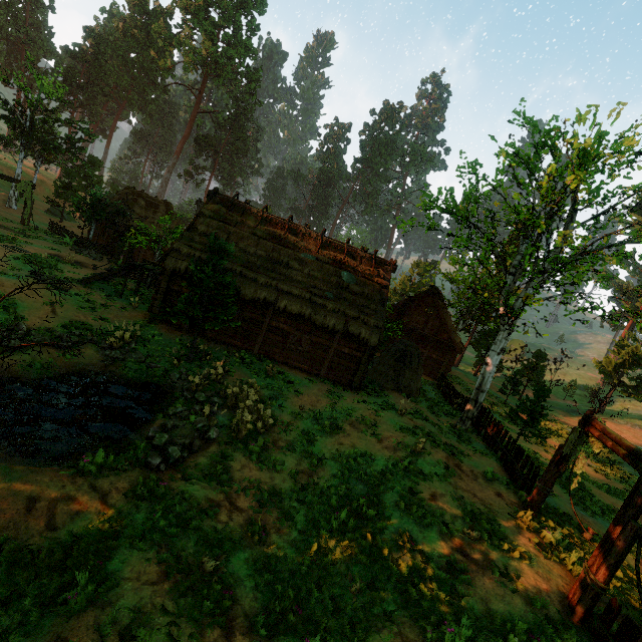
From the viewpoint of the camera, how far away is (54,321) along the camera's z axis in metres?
14.3

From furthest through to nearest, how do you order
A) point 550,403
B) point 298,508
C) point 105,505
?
point 550,403
point 298,508
point 105,505

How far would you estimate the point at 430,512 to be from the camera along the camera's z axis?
902 centimetres

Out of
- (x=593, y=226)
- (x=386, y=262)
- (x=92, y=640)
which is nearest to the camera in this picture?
(x=92, y=640)

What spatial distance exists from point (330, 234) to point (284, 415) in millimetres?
66270

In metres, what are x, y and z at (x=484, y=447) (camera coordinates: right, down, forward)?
(7.41, 5.77, 14.59)

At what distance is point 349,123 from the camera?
235 ft

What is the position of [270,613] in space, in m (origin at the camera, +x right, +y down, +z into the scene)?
(-1.01, 5.83, 6.40)

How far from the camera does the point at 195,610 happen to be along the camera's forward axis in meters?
5.90

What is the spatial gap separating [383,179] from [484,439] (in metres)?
67.1

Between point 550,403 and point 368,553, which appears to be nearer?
point 368,553

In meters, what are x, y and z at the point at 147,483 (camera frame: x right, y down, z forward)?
(-4.39, 4.11, 8.15)

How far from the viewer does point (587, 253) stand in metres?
15.2

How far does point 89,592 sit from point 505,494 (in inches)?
462

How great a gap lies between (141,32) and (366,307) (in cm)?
7495

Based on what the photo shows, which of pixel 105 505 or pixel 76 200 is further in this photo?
pixel 76 200

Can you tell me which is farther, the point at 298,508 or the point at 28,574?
the point at 298,508

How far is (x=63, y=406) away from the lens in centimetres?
1127

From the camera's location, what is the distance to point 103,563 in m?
6.19

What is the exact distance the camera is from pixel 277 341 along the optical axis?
59.4 feet

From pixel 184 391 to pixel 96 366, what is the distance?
3.76 m

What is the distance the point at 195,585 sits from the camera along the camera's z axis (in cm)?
635

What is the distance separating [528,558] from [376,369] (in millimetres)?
12173
